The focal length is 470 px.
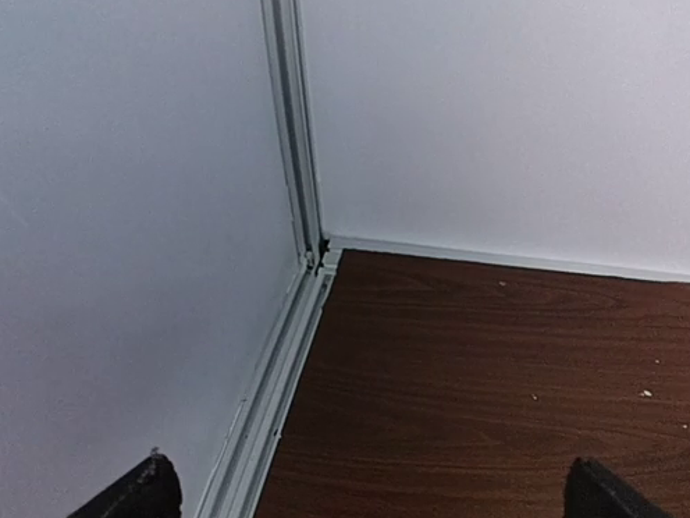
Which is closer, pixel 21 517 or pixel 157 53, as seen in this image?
pixel 21 517

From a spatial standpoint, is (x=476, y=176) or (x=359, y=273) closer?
(x=476, y=176)

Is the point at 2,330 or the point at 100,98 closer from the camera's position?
the point at 2,330

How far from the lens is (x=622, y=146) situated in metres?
0.447

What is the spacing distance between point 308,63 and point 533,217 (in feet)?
1.054

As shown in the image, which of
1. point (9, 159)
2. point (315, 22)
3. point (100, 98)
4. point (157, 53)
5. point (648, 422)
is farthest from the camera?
point (315, 22)

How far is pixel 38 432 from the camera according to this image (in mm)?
200

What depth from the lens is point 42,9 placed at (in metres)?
0.172

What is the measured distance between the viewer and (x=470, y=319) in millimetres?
498

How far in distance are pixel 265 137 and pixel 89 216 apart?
269 millimetres

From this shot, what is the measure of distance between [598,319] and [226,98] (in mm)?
456

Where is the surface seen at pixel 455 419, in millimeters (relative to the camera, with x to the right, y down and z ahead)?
(102, 150, 411)

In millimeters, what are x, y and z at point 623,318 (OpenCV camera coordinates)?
(323, 71, 475)

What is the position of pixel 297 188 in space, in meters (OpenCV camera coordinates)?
(-0.059, -0.086, 0.567)

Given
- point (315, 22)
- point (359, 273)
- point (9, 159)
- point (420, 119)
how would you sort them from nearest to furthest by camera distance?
1. point (9, 159)
2. point (315, 22)
3. point (420, 119)
4. point (359, 273)

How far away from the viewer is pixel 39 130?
19.0cm

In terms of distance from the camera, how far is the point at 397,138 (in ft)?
1.695

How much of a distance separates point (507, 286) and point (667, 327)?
0.206m

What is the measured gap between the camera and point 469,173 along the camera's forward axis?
20.57 inches

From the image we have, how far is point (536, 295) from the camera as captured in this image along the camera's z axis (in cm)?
51.6

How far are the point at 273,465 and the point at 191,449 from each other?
7.5 cm

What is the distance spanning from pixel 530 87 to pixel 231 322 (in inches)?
15.10

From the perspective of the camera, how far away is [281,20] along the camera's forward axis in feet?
1.425
